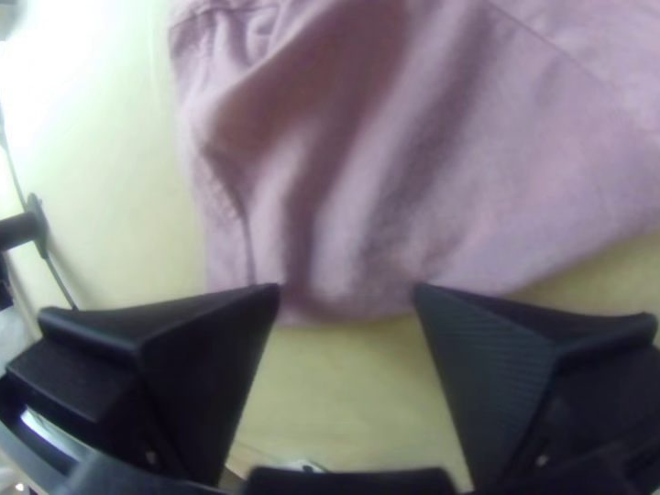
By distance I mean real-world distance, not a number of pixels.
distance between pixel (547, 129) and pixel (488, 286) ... 2.3 inches
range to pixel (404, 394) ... 5.1 inches
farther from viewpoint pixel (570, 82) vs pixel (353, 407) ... pixel (353, 407)
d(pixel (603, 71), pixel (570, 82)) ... 0.6 inches
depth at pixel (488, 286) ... 4.0 inches
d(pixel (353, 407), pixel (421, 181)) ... 4.4 inches
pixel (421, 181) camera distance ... 3.8 inches
